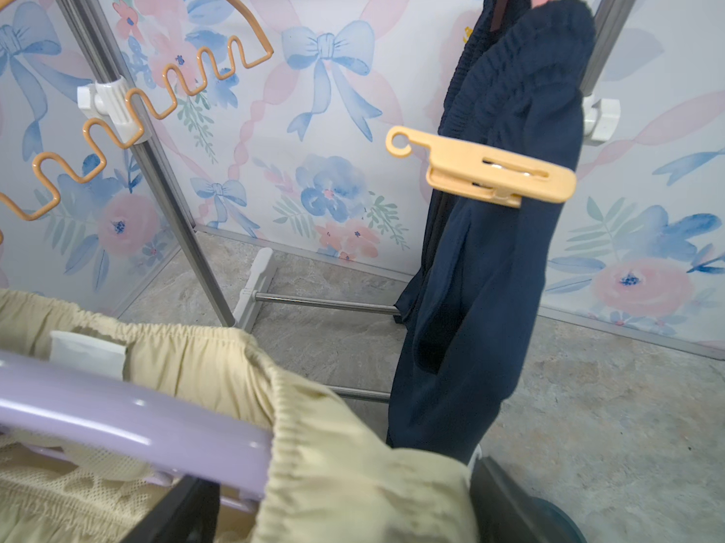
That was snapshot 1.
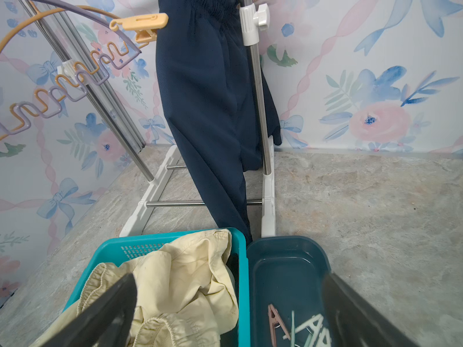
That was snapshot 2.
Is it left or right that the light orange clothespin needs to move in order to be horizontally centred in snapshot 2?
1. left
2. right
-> 2
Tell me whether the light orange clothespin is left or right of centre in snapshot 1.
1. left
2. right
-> 2
